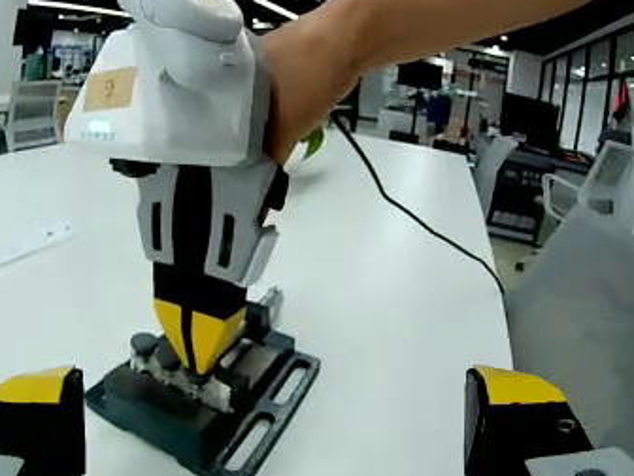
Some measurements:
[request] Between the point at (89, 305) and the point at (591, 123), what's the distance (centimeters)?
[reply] around 579.8 centimeters
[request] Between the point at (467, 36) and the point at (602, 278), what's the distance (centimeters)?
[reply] around 30.2 centimeters
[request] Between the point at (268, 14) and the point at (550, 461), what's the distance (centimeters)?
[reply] around 637.1 centimeters
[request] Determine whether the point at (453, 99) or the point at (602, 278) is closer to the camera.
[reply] the point at (602, 278)
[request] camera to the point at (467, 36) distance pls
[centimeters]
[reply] around 20.0 centimeters
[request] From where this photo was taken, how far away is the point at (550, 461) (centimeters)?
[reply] around 6.4 centimeters
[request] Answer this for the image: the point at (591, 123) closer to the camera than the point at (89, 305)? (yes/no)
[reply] no
